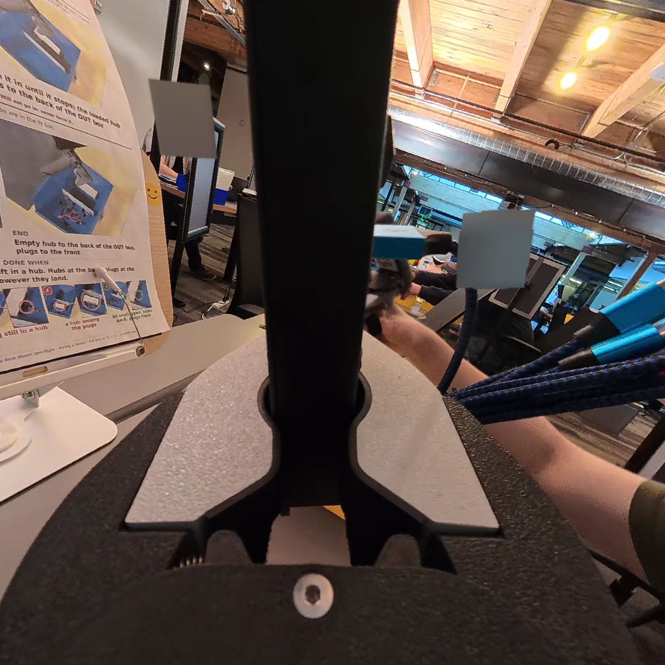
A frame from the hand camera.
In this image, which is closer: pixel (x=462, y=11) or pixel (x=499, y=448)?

Pixel (x=499, y=448)

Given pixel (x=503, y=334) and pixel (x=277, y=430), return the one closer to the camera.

Pixel (x=277, y=430)

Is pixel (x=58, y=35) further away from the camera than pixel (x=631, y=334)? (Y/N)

Y

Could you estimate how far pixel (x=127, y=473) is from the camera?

67mm

